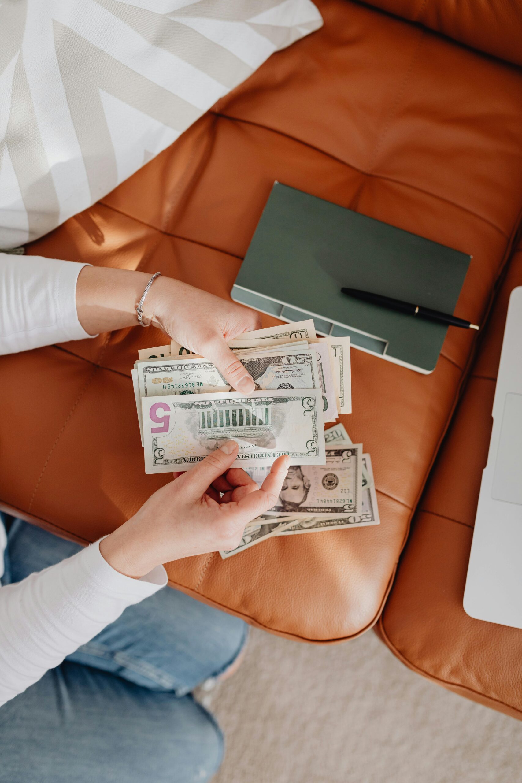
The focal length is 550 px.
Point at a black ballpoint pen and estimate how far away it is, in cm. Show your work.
Location: (409, 308)
Endpoints: (341, 288), (477, 327)
Size in the image = √((477 - 341)² + (327 - 288)²) = 141 px
Actual size ≈ 13.6 cm
Distance = focal length · actual size / size in the image = 550 · 13.6 / 141 = 53.0 cm
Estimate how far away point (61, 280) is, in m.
0.507
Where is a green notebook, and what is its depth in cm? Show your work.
Location: (351, 260)
Endpoints: (253, 239), (452, 312)
Size in the image = √((452 - 253)² + (312 - 239)²) = 212 px
Actual size ≈ 21.0 cm
Distance = focal length · actual size / size in the image = 550 · 21.0 / 212 = 54.5 cm
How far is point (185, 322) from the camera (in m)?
0.496
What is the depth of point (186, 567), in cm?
52.6
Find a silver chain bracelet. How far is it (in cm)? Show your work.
Location: (142, 300)
Endpoints: (140, 326), (157, 272)
Size in the image = √((157 - 140)² + (326 - 272)²) = 57 px
Actual size ≈ 5.2 cm
Distance = focal length · actual size / size in the image = 550 · 5.2 / 57 = 50.2 cm
